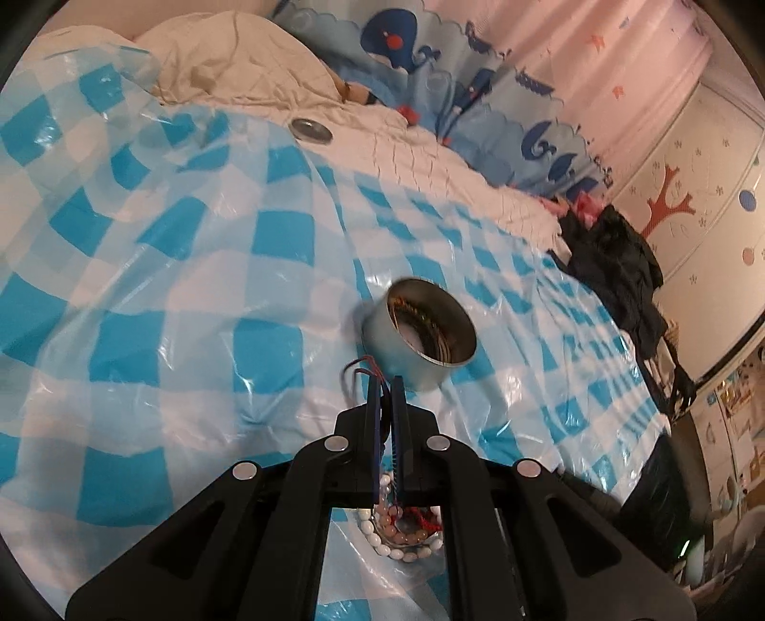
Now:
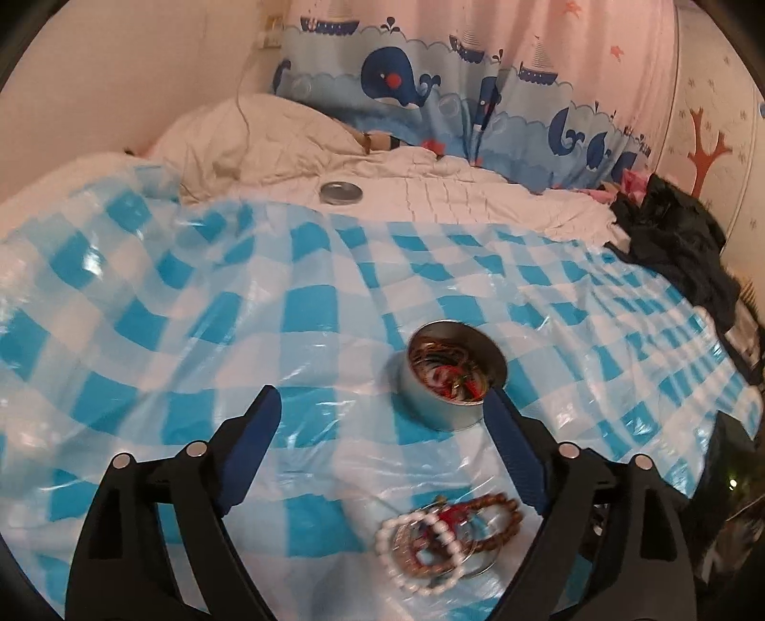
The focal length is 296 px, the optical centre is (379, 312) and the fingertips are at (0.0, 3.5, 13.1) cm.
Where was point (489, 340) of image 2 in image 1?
[460, 307]
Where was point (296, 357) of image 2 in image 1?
[265, 285]
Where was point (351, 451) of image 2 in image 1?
[317, 402]
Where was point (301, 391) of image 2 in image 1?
[265, 326]
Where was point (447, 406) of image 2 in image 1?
[424, 364]
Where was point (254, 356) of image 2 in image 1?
[217, 276]
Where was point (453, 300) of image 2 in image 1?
[419, 261]
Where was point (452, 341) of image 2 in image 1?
[421, 301]
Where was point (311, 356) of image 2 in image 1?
[282, 286]
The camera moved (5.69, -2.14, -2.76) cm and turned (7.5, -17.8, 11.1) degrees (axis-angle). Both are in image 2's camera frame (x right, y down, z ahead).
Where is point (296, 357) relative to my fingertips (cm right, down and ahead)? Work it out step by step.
Match in image 1: (265, 285)
Lens distortion: small
Without the rotation = (265, 285) rotated by (-7.5, 17.8, -11.1) degrees = (363, 337)
Disparity in x = 363 - 296 = 67 px
Pixels from centre = 363 - 379 = -16 px
Depth = (focal length * move right - pixels from centre * move ahead) / disparity = (296 * 5.69 - (-16) * (-2.76)) / 67 = (1684.24 - 44.16) / 67 = 1640.08 / 67 = 24.5 cm
Right of the camera ~ -7.2 cm
Down from the camera ~ 3.9 cm
From the fingertips = (right, down, depth) - fingertips = (-7.2, 3.9, 24.5) - (0.0, 3.5, 13.1) = (-7.2, 0.4, 11.4) cm
Would the fingertips close on that exact spot? no
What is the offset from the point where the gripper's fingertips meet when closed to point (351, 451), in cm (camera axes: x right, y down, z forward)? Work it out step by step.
Match in image 1: (317, 402)
Lens distortion: small
Without the rotation = (317, 402) rotated by (-7.5, 17.8, -11.1) degrees = (432, 447)
Disparity in x = 432 - 351 = 81 px
Pixels from centre = 432 - 379 = 53 px
Depth = (focal length * move right - pixels from centre * move ahead) / disparity = (296 * 5.69 - 53 * (-2.76)) / 81 = (1684.24 - (-146.28)) / 81 = 1830.52 / 81 = 22.6 cm
Right of the camera ~ -2.4 cm
Down from the camera ~ 11.6 cm
From the fingertips = (right, down, depth) - fingertips = (-2.4, 11.6, 22.6) - (0.0, 3.5, 13.1) = (-2.4, 8.1, 9.5) cm
Would the fingertips close on that exact spot? no
